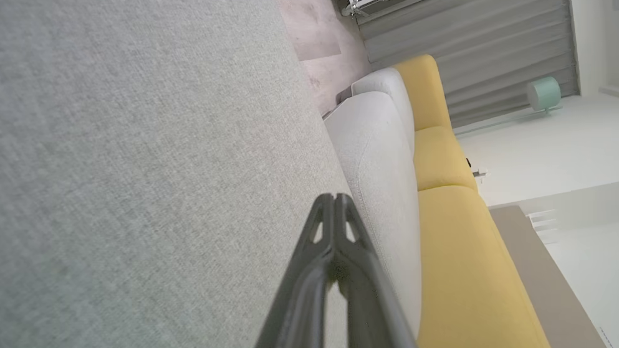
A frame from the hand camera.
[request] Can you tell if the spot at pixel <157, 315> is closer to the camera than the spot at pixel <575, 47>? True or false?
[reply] True.
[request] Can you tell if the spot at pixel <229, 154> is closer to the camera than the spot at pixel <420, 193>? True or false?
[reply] True.
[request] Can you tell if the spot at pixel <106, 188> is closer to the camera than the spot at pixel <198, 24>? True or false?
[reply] True.
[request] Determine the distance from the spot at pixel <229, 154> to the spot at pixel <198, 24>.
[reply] About 3.4 in.
